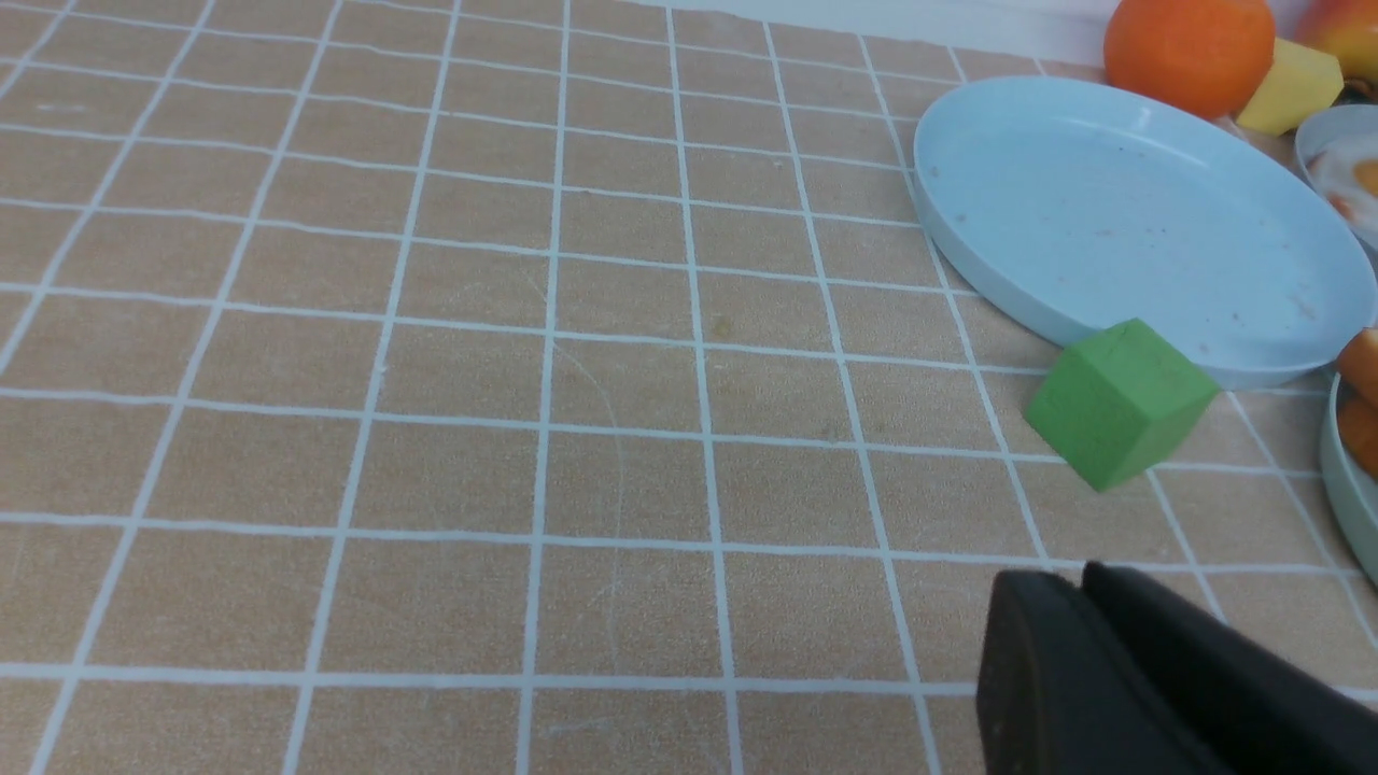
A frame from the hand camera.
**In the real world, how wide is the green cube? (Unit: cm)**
Something like 4.8 centimetres.

